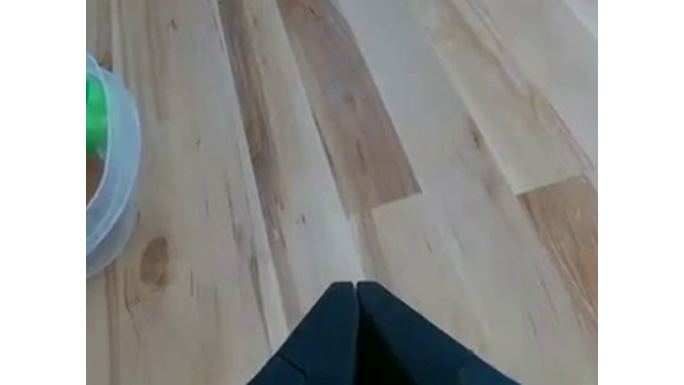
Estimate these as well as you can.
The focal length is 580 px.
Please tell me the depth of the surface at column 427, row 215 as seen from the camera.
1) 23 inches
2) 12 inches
2
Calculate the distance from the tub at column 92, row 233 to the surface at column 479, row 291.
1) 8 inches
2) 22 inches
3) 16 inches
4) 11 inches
1
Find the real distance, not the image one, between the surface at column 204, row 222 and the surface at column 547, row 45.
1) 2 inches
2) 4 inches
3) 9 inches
3
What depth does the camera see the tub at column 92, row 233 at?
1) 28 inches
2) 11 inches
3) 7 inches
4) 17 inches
2
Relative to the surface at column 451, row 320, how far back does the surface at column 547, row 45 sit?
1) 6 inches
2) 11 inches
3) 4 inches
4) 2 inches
3
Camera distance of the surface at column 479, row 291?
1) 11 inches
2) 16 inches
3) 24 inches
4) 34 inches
1
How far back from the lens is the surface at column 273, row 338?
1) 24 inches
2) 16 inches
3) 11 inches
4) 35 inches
3
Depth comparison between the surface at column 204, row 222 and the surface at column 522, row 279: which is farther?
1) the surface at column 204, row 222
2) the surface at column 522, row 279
1
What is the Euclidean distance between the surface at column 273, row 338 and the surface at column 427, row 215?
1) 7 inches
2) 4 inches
2
